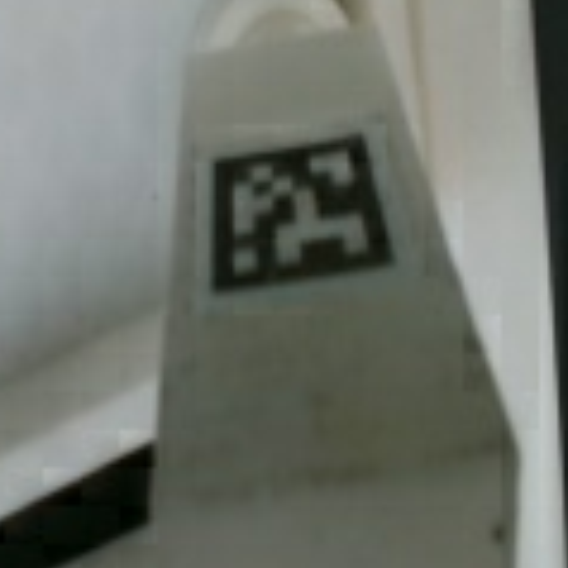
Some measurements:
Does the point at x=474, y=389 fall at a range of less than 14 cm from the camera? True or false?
true
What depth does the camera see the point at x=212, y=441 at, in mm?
66 mm
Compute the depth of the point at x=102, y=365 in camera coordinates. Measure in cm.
15.2 cm
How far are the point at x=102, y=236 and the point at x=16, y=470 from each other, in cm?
3.5 cm
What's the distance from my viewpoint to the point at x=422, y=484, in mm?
64 mm
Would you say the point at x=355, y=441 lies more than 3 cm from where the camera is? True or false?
true
